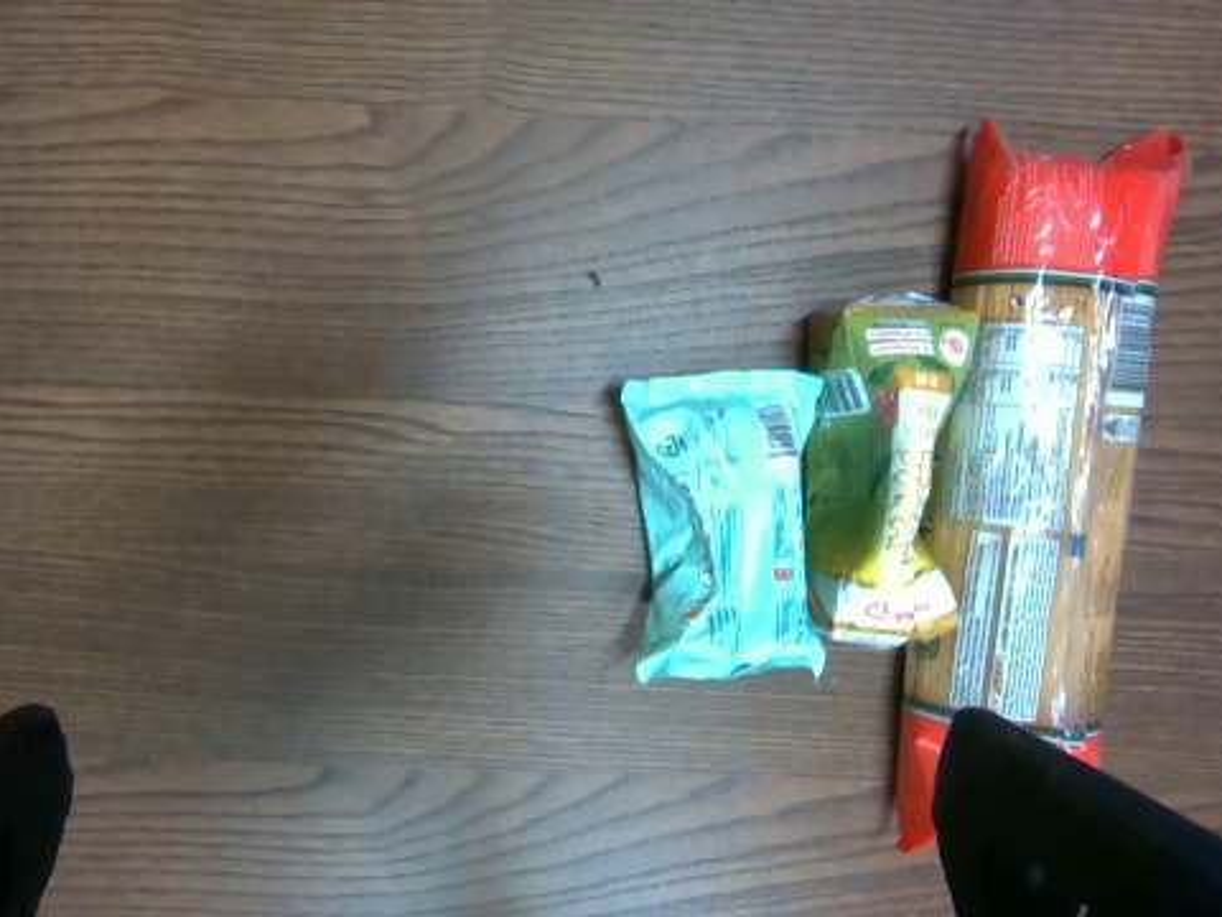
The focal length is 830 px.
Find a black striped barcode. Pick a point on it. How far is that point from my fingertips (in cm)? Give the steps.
Where the fingertips would meet: pixel (481, 754), depth ≈ 9.5 cm
Black striped barcode: pixel (1129, 385), depth ≈ 32.6 cm
Forward = object depth - fingertip depth = 32.6 - 9.5 = 23.1 cm
Right of the fingertips ≈ 25.6 cm
Down from the fingertips ≈ -6.4 cm
Distance = sqrt(forward^2 + right^2 + down^2) = sqrt(23.1^2 + 25.6^2 + (-6.4)^2) = 35.1 cm
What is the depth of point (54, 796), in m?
0.093
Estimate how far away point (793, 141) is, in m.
0.350
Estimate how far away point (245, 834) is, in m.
0.368
